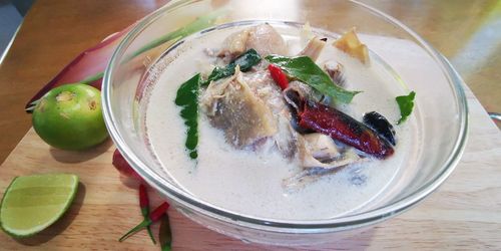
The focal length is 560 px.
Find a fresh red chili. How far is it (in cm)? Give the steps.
Location: (145, 208)
Endpoints: (140, 184), (153, 243)
Size in pixels = √((153 - 140)² + (243 - 184)²) = 60 px
True size ≈ 3.5 cm
Distance = focal length × true size / size in pixels = 560 × 3.5 / 60 = 32.7 cm
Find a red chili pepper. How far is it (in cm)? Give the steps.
Location: (343, 129)
Endpoints: (300, 108), (392, 153)
Size in pixels = √((392 - 300)² + (153 - 108)²) = 102 px
True size ≈ 5.5 cm
Distance = focal length × true size / size in pixels = 560 × 5.5 / 102 = 30.2 cm
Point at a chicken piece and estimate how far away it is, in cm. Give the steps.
Location: (277, 109)
Endpoints: (258, 70), (294, 155)
Size in pixels = √((294 - 258)² + (155 - 70)²) = 92 px
True size ≈ 5.1 cm
Distance = focal length × true size / size in pixels = 560 × 5.1 / 92 = 31.0 cm
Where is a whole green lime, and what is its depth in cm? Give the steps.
Location: (70, 117)
Endpoints: (33, 114), (103, 119)
Size in pixels = √((103 - 33)² + (119 - 114)²) = 70 px
True size ≈ 4.3 cm
Distance = focal length × true size / size in pixels = 560 × 4.3 / 70 = 34.4 cm
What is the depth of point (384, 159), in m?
0.30
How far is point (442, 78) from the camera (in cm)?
33.1
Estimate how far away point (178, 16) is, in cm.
38.8
